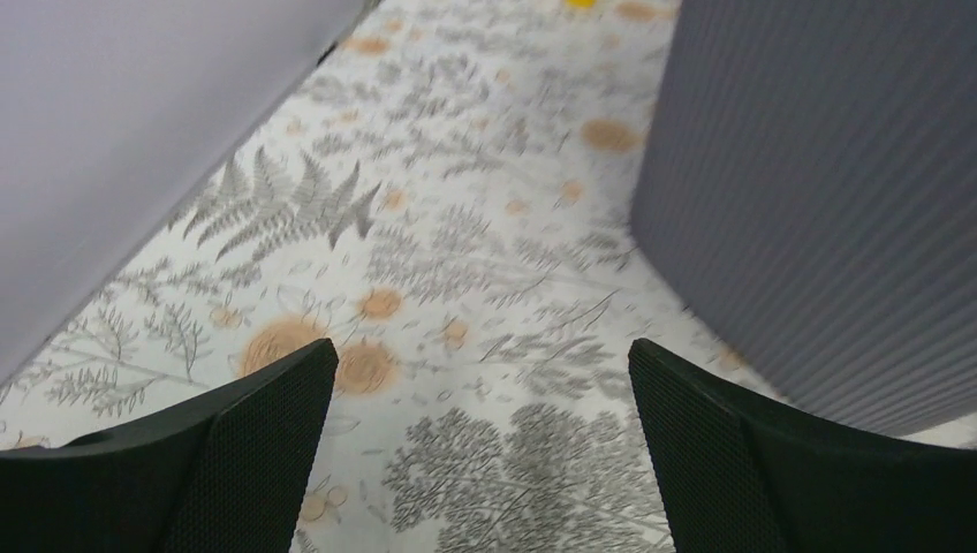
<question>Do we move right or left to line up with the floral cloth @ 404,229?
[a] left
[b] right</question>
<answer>[a]</answer>
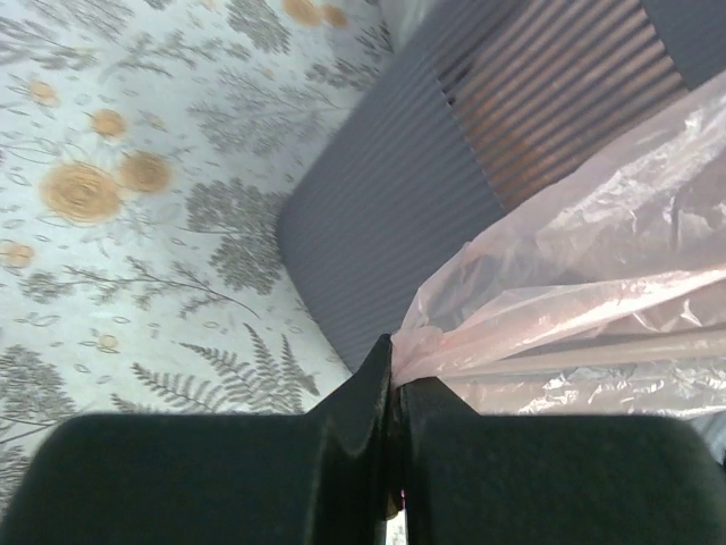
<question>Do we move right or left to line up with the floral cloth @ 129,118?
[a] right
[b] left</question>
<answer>[b]</answer>
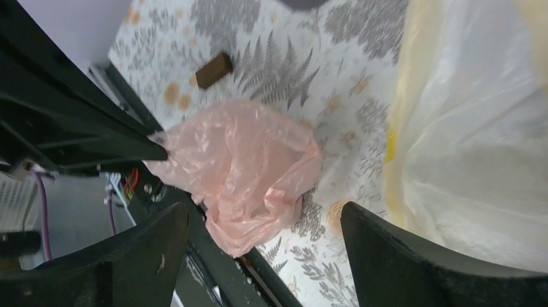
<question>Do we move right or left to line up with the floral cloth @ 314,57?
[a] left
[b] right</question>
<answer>[b]</answer>
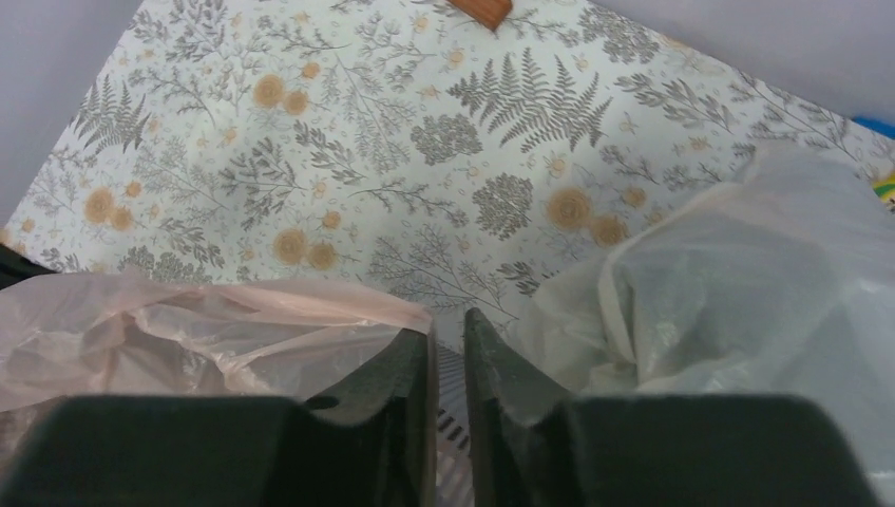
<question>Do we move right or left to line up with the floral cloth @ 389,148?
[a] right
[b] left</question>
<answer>[b]</answer>
